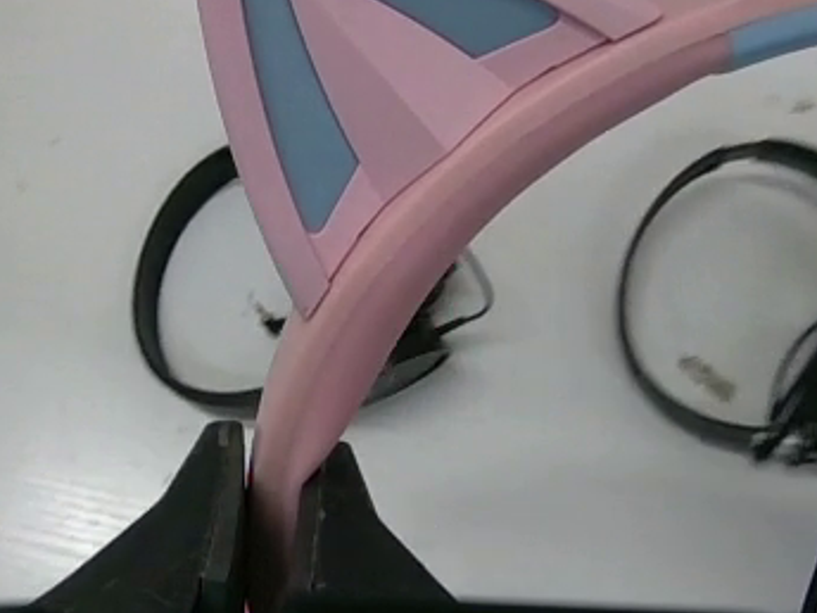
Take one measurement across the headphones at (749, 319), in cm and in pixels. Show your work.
Physical span ≈ 15.4 cm
Edges: (711, 442), (805, 145)
Apparent span = √((805 - 711)² + (442 - 145)²) = 312 px
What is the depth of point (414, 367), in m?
0.448
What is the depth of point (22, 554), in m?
0.474
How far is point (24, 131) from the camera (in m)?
0.552
